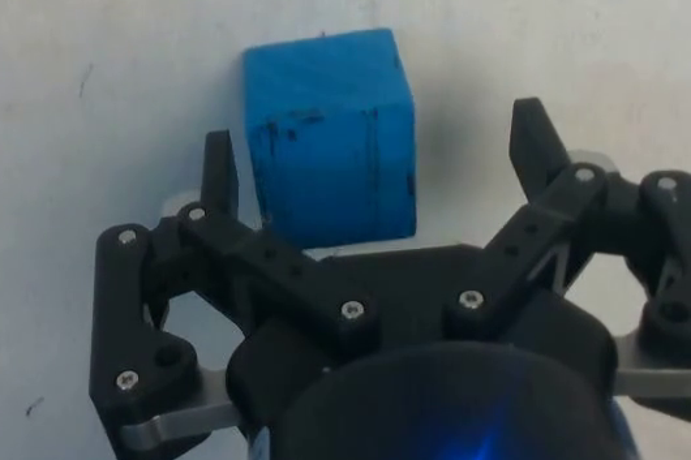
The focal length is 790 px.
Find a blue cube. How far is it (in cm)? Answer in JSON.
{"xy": [329, 134], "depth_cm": 22.8}
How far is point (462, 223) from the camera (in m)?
0.313
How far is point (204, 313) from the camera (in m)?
0.338
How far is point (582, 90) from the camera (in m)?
0.279
